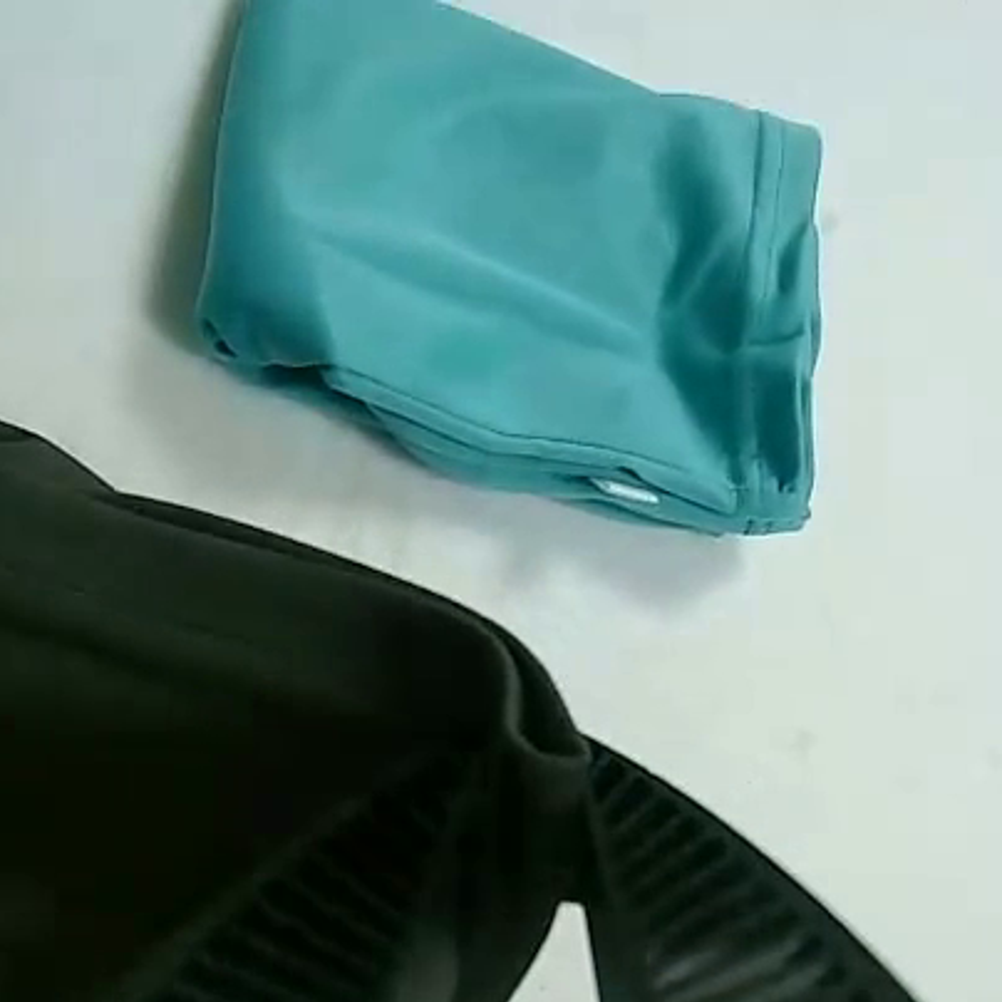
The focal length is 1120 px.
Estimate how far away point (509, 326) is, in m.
0.281
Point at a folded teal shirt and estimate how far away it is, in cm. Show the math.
Location: (522, 271)
Opposite edges: (211, 185), (820, 324)
Size in the image = sqrt((820 - 211)^2 + (324 - 185)^2) = 625 px
Real size: about 15.6 cm
Distance from the camera = focal length * real size / size in the image = 1120 * 15.6 / 625 = 28.0 cm
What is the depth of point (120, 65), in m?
0.283
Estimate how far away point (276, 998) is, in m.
0.090
